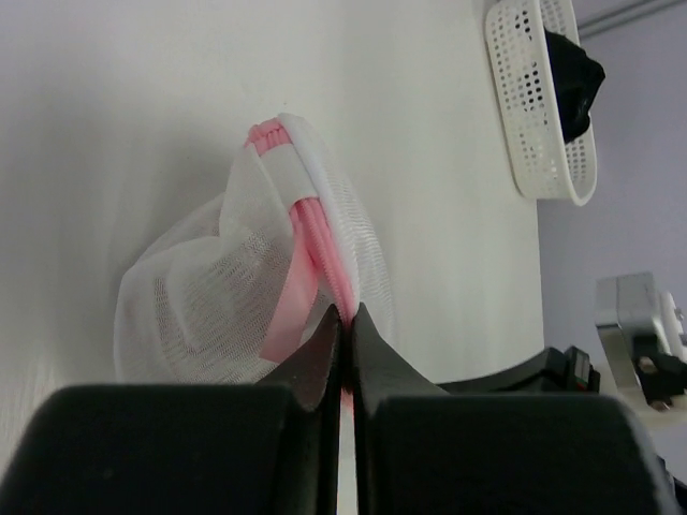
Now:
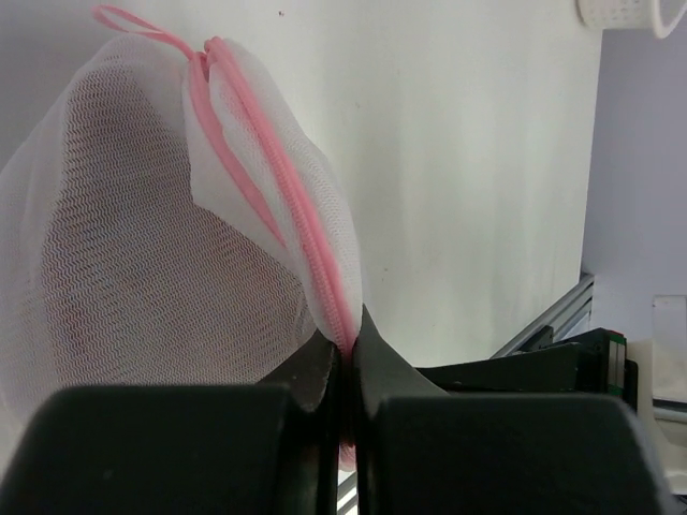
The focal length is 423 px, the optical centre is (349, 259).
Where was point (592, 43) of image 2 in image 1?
[530, 209]
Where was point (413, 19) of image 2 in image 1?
[398, 155]
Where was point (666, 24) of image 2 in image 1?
[580, 197]
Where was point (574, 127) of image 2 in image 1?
[525, 269]
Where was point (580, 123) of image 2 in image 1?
[529, 268]
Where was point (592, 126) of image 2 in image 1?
[539, 273]
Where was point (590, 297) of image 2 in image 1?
hidden
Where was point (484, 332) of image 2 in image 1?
hidden
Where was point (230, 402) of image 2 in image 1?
on the gripper
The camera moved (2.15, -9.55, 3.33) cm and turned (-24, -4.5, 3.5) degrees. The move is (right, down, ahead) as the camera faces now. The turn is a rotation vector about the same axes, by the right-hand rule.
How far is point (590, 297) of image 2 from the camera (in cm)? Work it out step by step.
Same point in image 1: hidden, so can't triangulate
Estimated depth: about 77.0 cm
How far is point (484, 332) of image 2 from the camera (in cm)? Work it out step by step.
Same point in image 1: hidden, so can't triangulate
Estimated depth: about 48.8 cm
